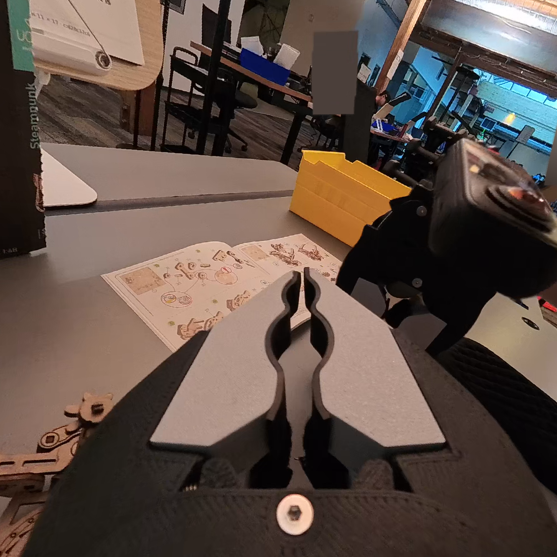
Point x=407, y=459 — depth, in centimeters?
5.7cm
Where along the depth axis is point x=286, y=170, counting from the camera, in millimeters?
811mm
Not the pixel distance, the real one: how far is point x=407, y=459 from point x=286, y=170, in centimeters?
81.4cm
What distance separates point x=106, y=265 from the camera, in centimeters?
28.9cm
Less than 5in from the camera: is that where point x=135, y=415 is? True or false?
True
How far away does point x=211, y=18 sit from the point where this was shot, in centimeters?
300.6cm
